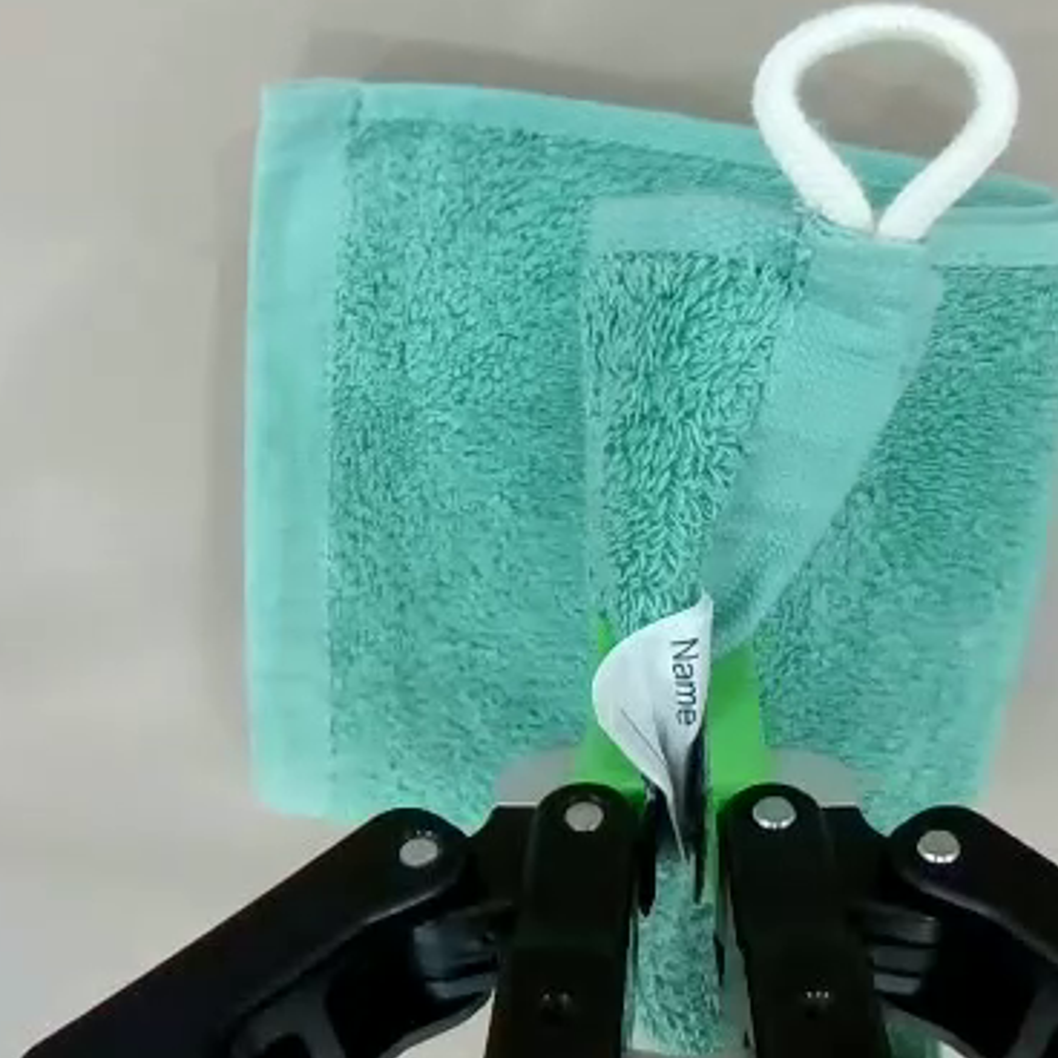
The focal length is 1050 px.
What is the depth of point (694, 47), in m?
0.20
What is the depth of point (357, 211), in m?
0.20
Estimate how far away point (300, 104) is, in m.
0.19
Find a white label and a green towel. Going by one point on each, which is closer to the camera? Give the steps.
White label: pixel (654, 677), depth: about 12.5 cm
Green towel: pixel (539, 317), depth: about 20.1 cm
Comparison: 12.5 < 20.1
Closer: white label
